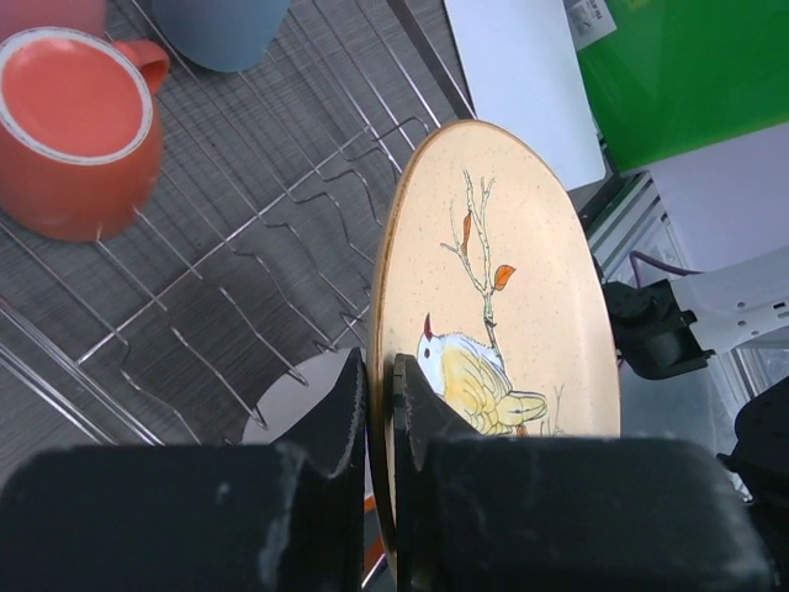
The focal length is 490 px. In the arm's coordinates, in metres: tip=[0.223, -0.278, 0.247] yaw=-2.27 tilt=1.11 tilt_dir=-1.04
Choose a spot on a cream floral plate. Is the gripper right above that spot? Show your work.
Cream floral plate: pixel (486, 290)
Where the gripper would land: (206, 359)
Offset right in the picture ≈ 0.065 m
Offset up in the picture ≈ 0.028 m
Picture right, in the arm's axes = (cos(yaw), sin(yaw)) = (cos(-2.27), sin(-2.27)) = (-0.644, -0.765)
Picture up, in the arm's axes = (-sin(yaw), cos(yaw)) = (0.765, -0.644)
Move = offset right × picture right + offset up × picture up = 0.065 × (-0.644, -0.765) + 0.028 × (0.765, -0.644) = (-0.020, -0.068) m
Goal = tip + move = (0.223, -0.278) + (-0.020, -0.068) = (0.203, -0.346) m
Length of the move = √((-0.020)² + (-0.068)²) = 0.071 m
Lined up (within 0.02 m)? 0.071 ≥ 0.02, so no
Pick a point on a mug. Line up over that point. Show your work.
Mug: pixel (80, 123)
Where the gripper would land: (206, 359)
Offset right in the picture ≈ -0.083 m
Offset up in the picture ≈ 0.095 m
Picture right, in the arm's axes = (cos(yaw), sin(yaw)) = (cos(-2.27), sin(-2.27)) = (-0.644, -0.765)
Picture up, in the arm's axes = (-sin(yaw), cos(yaw)) = (0.765, -0.644)
Move = offset right × picture right + offset up × picture up = -0.083 × (-0.644, -0.765) + 0.095 × (0.765, -0.644) = (0.126, 0.002) m
Goal = tip + move = (0.223, -0.278) + (0.126, 0.002) = (0.349, -0.276) m
Length of the move = √(0.126² + 0.002²) = 0.126 m
Lined up already (within 0.02 m)? 0.126 ≥ 0.02, so no
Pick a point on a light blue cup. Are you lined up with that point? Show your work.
Light blue cup: pixel (226, 36)
Where the gripper would land: (206, 359)
Offset right in the picture ≈ -0.014 m (as if seen from straight overhead; perspective puts the point's pixel right of the landing spot)
Offset up in the picture ≈ 0.197 m
Picture right, in the arm's axes = (cos(yaw), sin(yaw)) = (cos(-2.27), sin(-2.27)) = (-0.644, -0.765)
Picture up, in the arm's axes = (-sin(yaw), cos(yaw)) = (0.765, -0.644)
Move = offset right × picture right + offset up × picture up = -0.014 × (-0.644, -0.765) + 0.197 × (0.765, -0.644) = (0.160, -0.116) m
Goal = tip + move = (0.223, -0.278) + (0.160, -0.116) = (0.383, -0.394) m
Length of the move = √(0.160² + (-0.116)²) = 0.198 m
Lined up (within 0.02 m)? 0.198 ≥ 0.02, so no
